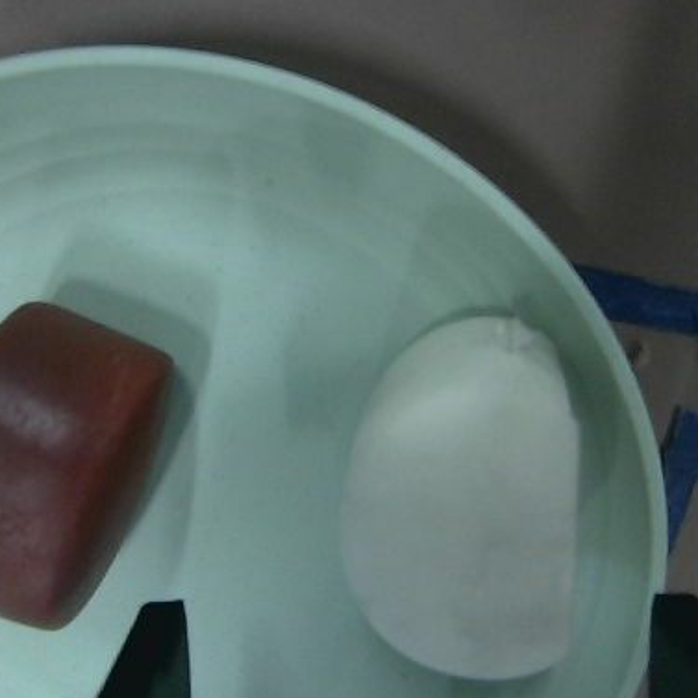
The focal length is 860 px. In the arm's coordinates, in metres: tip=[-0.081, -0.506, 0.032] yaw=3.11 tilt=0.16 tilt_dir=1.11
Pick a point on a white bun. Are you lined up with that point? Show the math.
White bun: pixel (463, 497)
Going straight down, the gripper lands at: (414, 630)
Offset right in the image ≈ 0.009 m
Offset up in the image ≈ 0.027 m
Image right, in the arm's axes = (cos(yaw), sin(yaw)) = (cos(3.11), sin(3.11)) = (-1.000, 0.032)
Image up, in the arm's axes = (-sin(yaw), cos(yaw)) = (-0.032, -1.000)
Move = offset right × image right + offset up × image up = 0.009 × (-1.000, 0.032) + 0.027 × (-0.032, -1.000) = (-0.010, -0.027) m
Goal = tip + move = (-0.081, -0.506) + (-0.010, -0.027) = (-0.091, -0.533) m
Length of the move = √((-0.010)² + (-0.027)²) = 0.029 m
Lined up (within 0.02 m)? 0.029 ≥ 0.02, so no
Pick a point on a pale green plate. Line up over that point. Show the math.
Pale green plate: pixel (250, 174)
Going straight down, the gripper lands at: (414, 630)
Offset right in the image ≈ -0.032 m
Offset up in the image ≈ 0.083 m
Image right, in the arm's axes = (cos(yaw), sin(yaw)) = (cos(3.11), sin(3.11)) = (-1.000, 0.032)
Image up, in the arm's axes = (-sin(yaw), cos(yaw)) = (-0.032, -1.000)
Move = offset right × image right + offset up × image up = -0.032 × (-1.000, 0.032) + 0.083 × (-0.032, -1.000) = (0.029, -0.084) m
Goal = tip + move = (-0.081, -0.506) + (0.029, -0.084) = (-0.052, -0.590) m
Length of the move = √(0.029² + (-0.084)²) = 0.089 m
Lined up to begin with (within 0.02 m)? 0.089 ≥ 0.02, so no
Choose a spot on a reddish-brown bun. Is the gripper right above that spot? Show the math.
Reddish-brown bun: pixel (36, 458)
Going straight down, the gripper lands at: (414, 630)
Offset right in the image ≈ -0.067 m
Offset up in the image ≈ 0.036 m
Image right, in the arm's axes = (cos(yaw), sin(yaw)) = (cos(3.11), sin(3.11)) = (-1.000, 0.032)
Image up, in the arm's axes = (-sin(yaw), cos(yaw)) = (-0.032, -1.000)
Move = offset right × image right + offset up × image up = -0.067 × (-1.000, 0.032) + 0.036 × (-0.032, -1.000) = (0.066, -0.038) m
Goal = tip + move = (-0.081, -0.506) + (0.066, -0.038) = (-0.015, -0.544) m
Length of the move = √(0.066² + (-0.038)²) = 0.076 m
Lined up (within 0.02 m)? 0.076 ≥ 0.02, so no
